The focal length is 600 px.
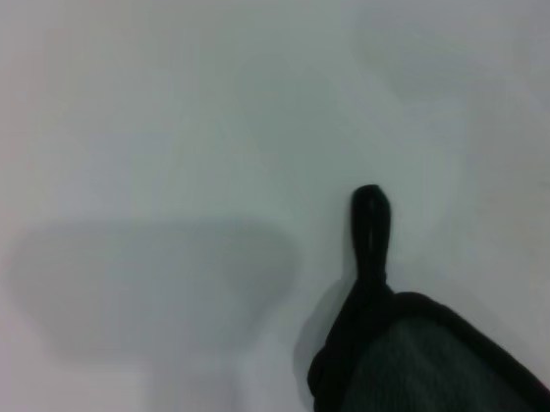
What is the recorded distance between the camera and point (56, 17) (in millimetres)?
254

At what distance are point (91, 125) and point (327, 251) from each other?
10.7cm

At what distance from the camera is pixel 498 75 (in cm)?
27.1

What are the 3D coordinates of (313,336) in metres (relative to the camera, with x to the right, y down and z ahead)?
(0.014, 0.049, 0.224)

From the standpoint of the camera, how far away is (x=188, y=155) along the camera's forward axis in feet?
0.792

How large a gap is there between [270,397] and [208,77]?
0.433 feet

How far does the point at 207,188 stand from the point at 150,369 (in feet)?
0.235

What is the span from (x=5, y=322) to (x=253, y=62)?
5.60 inches

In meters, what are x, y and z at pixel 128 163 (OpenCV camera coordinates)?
(-0.058, -0.017, 0.237)

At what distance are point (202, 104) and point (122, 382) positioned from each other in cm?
11.4

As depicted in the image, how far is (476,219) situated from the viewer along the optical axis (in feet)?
0.810

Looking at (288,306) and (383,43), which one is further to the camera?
(383,43)

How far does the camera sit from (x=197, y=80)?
0.253 metres

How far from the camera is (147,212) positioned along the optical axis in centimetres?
23.2

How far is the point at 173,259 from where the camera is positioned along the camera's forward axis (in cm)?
22.7

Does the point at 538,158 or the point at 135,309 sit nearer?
the point at 135,309

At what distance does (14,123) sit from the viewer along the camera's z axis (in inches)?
9.34

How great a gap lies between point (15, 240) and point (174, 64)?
9.6 centimetres

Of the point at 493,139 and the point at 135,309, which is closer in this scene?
the point at 135,309

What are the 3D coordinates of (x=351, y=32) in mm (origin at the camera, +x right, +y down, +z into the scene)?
(34, -78, 269)

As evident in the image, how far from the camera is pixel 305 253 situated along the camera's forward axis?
23.4cm
